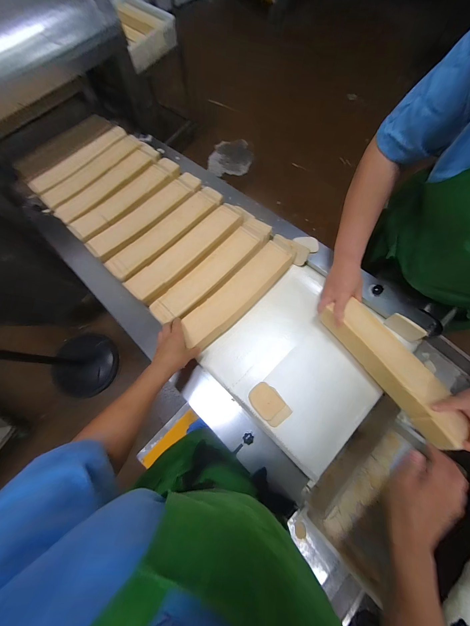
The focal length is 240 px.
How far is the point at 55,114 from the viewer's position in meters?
0.884

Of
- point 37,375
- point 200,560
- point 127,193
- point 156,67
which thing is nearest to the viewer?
point 200,560

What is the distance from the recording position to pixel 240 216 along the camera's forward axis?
0.680 metres

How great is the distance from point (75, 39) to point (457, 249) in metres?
1.156

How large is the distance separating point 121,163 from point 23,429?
1.531 meters

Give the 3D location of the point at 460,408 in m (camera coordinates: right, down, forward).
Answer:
(0.420, 0.178, 0.439)

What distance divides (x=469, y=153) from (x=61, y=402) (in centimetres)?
184.8

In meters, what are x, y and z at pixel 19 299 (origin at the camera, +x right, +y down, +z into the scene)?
(-1.032, -0.063, 1.129)

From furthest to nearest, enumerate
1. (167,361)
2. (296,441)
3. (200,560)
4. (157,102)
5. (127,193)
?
1. (157,102)
2. (127,193)
3. (296,441)
4. (167,361)
5. (200,560)

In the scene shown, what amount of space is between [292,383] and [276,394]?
0.063m

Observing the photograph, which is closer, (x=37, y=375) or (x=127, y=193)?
(x=127, y=193)

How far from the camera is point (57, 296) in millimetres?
1328

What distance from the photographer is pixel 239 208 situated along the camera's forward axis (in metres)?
0.689

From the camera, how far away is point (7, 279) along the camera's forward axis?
3.396 ft

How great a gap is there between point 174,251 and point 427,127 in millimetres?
556

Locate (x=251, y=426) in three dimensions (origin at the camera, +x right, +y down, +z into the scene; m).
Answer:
(0.036, 0.251, 0.519)

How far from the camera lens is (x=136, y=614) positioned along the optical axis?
0.151 metres

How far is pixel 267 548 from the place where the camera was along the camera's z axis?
0.234 metres

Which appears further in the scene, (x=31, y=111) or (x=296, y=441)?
(x=31, y=111)

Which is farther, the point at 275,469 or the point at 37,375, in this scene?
the point at 37,375

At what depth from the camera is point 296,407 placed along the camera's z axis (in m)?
0.563

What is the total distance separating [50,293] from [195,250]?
109.8cm

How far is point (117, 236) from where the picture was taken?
70.0 cm
